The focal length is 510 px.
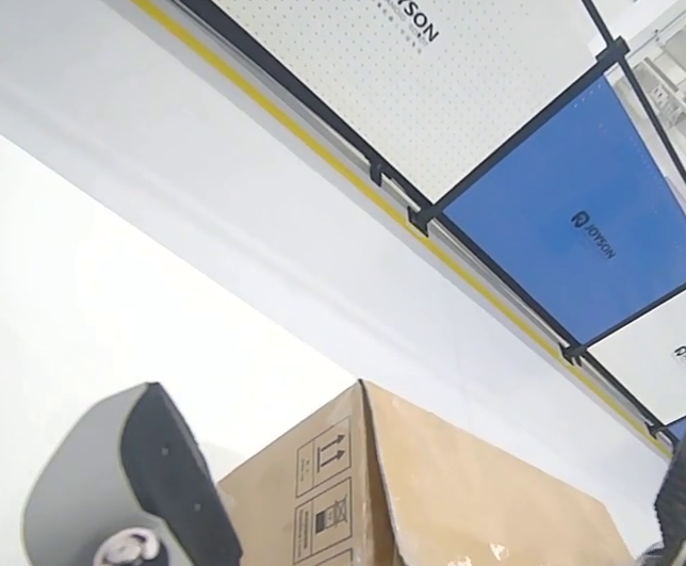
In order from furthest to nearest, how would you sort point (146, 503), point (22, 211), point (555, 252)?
1. point (555, 252)
2. point (22, 211)
3. point (146, 503)

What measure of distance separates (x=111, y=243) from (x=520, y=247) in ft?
8.358

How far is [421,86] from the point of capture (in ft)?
7.402

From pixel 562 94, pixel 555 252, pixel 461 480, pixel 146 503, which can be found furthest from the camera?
pixel 555 252

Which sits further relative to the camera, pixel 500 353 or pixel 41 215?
pixel 500 353

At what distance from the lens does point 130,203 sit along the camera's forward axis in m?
1.421

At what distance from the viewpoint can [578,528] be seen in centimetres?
35.7

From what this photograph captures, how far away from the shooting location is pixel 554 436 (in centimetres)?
234.9

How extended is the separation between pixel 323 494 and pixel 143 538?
8.28 inches

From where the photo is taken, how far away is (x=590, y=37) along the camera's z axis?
2067mm

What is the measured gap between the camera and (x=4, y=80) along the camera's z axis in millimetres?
1395

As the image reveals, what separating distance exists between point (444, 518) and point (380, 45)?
2173mm

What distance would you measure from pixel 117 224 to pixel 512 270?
8.562 ft

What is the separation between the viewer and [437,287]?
238.8cm

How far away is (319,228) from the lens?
1963 mm

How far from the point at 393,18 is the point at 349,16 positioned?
6.36 inches

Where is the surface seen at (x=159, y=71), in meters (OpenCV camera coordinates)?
(-0.573, -0.653, 1.862)

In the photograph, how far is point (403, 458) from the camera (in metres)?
0.268

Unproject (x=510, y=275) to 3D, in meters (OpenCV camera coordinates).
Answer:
(0.944, -0.055, 2.853)

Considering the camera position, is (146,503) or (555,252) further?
(555,252)

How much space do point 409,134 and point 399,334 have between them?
959 mm

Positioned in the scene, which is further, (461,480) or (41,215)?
(41,215)

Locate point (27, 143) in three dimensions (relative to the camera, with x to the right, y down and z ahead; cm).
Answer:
(-70.3, -30.3, 132.0)
